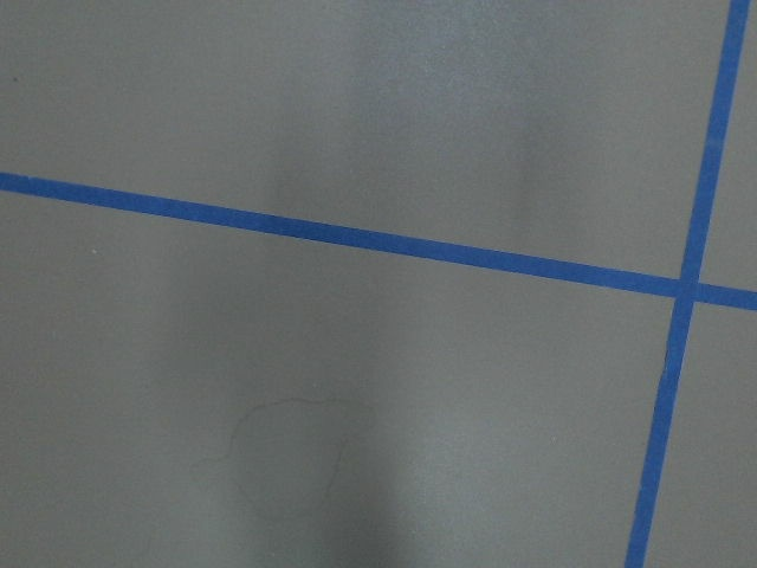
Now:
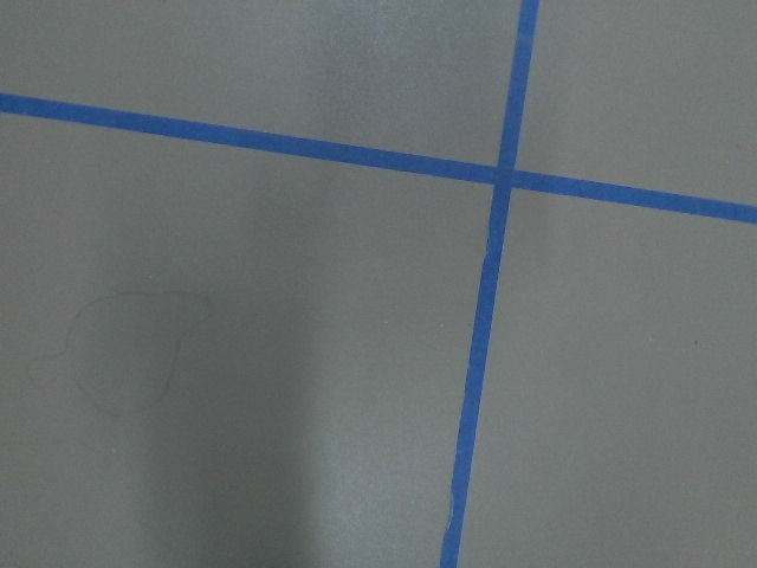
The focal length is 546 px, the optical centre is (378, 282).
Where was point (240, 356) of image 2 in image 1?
[401, 467]
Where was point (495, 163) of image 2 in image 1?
[676, 276]
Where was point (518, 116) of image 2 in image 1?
[704, 226]
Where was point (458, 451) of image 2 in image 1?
out of view
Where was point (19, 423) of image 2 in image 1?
[183, 522]
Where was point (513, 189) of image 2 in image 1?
[696, 303]
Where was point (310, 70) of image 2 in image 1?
[483, 177]
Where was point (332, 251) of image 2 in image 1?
[500, 364]
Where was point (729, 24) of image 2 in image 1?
out of view
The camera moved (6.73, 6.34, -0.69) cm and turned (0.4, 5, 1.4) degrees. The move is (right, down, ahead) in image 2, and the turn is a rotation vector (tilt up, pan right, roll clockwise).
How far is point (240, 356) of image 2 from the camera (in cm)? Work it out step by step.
Same point in image 1: (401, 467)
Lens distortion: small
Corrected for the turn = (401, 467) rotated by (-0.4, -5, -1.4) degrees = (358, 471)
Disparity in x = 358 − 240 = 118 px
Pixels from centre = 358 − 378 = -20 px
Depth = (focal length × move right − pixels from centre × move ahead) / disparity = (546 × 6.73 − (-20) × (-0.69)) / 118 = (3674.58 − 13.8) / 118 = 3660.78 / 118 = 31.0 cm
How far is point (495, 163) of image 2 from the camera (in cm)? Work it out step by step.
Same point in image 1: (676, 276)
Lens distortion: small
Corrected for the turn = (676, 276) rotated by (-0.4, -5, -1.4) degrees = (617, 274)
Disparity in x = 617 − 495 = 122 px
Pixels from centre = 617 − 378 = 239 px
Depth = (focal length × move right − pixels from centre × move ahead) / disparity = (546 × 6.73 − 239 × (-0.69)) / 122 = (3674.58 − (-164.91)) / 122 = 3839.49 / 122 = 31.5 cm
